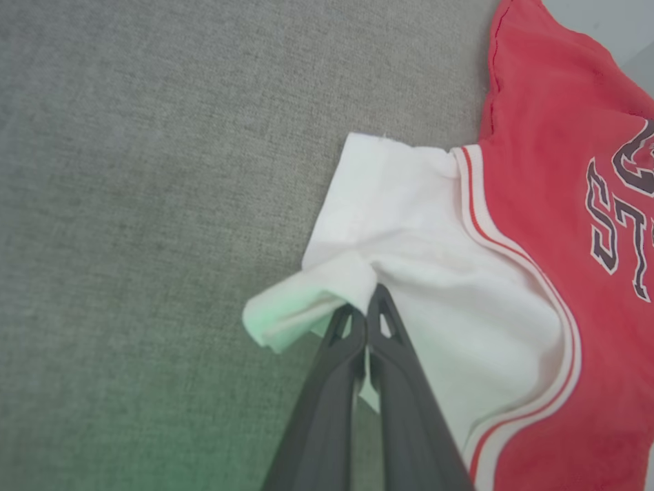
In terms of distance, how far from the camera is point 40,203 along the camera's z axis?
0.10 m

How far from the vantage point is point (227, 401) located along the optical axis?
10.4 cm

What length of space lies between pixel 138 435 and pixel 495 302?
0.12m

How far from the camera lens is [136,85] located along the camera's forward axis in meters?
0.12

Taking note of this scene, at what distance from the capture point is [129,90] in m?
0.12

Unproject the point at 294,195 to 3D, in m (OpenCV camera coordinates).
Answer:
(-0.011, -0.018, 0.123)

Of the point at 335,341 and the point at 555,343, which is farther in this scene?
the point at 555,343

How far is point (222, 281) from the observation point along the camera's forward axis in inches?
4.34

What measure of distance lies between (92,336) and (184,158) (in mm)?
59

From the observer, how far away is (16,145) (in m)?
0.10

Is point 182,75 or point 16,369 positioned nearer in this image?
point 16,369

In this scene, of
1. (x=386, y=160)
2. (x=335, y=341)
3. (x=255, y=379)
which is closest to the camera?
(x=335, y=341)

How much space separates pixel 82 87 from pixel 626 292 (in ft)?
0.85

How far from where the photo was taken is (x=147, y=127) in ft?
0.38

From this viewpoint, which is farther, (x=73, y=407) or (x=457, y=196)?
(x=457, y=196)

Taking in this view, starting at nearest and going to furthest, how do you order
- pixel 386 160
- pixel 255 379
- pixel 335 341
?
pixel 335 341 → pixel 255 379 → pixel 386 160

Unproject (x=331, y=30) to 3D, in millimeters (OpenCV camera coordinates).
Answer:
(2, -100, 152)

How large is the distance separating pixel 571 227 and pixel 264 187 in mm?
153

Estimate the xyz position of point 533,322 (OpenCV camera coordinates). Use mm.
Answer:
(80, 30, 121)

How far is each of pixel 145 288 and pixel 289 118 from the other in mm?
77

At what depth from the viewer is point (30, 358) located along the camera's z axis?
0.10 metres

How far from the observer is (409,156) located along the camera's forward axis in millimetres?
135

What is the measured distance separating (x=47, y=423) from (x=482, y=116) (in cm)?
20.3
